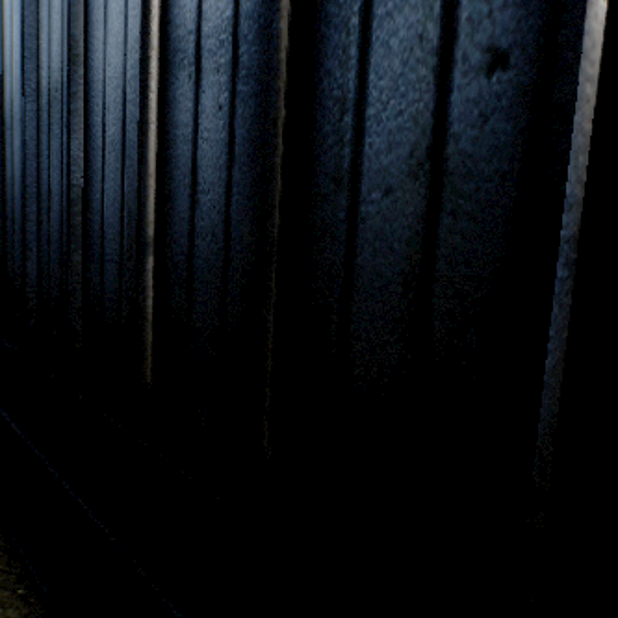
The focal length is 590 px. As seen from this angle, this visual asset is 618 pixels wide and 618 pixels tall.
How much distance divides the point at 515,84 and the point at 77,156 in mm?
4079

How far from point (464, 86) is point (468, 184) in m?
0.33

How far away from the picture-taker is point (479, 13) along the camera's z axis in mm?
1938

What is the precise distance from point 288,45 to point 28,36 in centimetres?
441

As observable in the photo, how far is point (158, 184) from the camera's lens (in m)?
3.89

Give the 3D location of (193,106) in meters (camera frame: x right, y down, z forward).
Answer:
(-0.66, -1.18, 3.48)

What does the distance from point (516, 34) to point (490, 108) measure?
0.23 m

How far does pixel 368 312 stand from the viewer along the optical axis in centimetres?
239

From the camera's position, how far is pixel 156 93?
3832mm

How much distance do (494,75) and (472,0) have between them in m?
0.28

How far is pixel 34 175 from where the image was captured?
6104mm

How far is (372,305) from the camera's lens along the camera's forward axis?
237cm

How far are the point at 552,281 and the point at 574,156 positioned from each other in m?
0.35

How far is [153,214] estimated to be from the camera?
3922mm

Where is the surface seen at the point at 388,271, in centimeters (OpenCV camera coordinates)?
(32, -15, 230)

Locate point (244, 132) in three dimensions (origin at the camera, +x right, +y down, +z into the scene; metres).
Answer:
(-0.32, -0.91, 3.07)

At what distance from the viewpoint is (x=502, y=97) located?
1881 mm

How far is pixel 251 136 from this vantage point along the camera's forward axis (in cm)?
302
